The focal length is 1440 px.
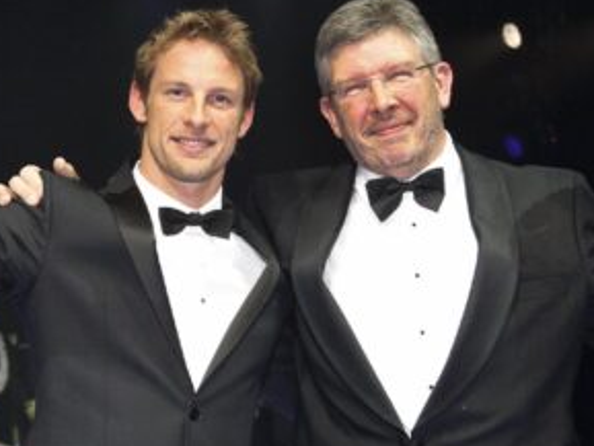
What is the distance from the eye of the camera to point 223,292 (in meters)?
2.81

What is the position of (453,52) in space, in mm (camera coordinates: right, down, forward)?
(1259, -1391, 11896)

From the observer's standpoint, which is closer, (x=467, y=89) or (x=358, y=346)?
(x=358, y=346)

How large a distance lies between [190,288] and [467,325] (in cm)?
52

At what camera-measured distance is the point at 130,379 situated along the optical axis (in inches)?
103

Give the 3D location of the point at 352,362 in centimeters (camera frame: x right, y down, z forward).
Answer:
(10, 26, 272)

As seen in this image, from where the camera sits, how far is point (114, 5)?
13.2m

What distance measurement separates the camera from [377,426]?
271 cm

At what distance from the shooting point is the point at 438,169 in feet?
9.78

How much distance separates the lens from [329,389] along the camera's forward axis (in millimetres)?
2775

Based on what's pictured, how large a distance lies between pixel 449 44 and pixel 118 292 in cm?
953

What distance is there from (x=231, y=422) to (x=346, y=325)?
287 mm

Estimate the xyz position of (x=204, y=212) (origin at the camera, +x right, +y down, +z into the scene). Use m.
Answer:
(-0.18, -0.02, 2.82)

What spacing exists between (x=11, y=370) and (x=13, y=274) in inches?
411

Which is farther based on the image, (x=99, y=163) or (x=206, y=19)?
(x=99, y=163)

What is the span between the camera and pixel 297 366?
2927 mm

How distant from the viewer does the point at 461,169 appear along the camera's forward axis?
305 cm

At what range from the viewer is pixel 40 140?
44.5ft

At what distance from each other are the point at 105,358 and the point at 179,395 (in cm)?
15

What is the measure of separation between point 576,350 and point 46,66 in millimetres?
11177
